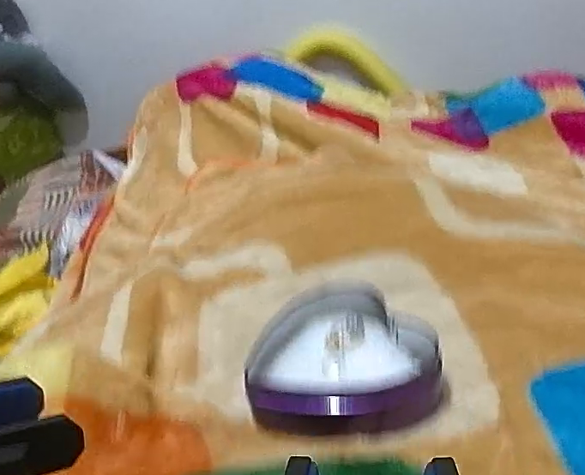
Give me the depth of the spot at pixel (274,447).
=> Approximately 25.4 centimeters.
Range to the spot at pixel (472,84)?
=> 143.3 centimeters, roughly.
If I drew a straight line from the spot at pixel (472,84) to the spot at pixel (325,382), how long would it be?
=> Straight line: 138.1 centimeters.
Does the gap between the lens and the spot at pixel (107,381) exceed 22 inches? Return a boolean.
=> False
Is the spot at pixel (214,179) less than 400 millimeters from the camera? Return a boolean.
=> False
